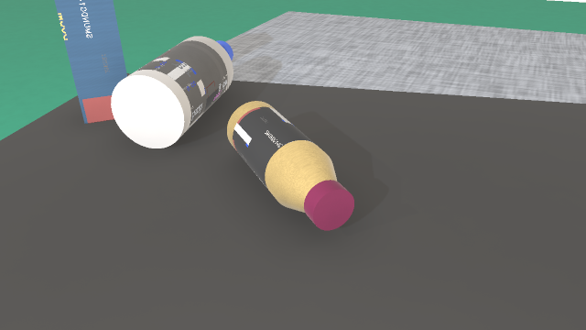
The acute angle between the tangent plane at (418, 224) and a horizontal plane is 0°.
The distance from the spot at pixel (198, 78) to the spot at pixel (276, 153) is 15.4 centimeters.
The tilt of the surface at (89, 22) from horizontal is 90°.
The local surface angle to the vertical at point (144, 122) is 0°.
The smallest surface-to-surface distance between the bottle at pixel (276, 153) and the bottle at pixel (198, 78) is 4.0 centimeters.
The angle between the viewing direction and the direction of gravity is 61°.
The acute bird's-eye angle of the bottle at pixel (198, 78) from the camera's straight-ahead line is 14°.
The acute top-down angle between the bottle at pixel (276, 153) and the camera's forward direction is 24°.
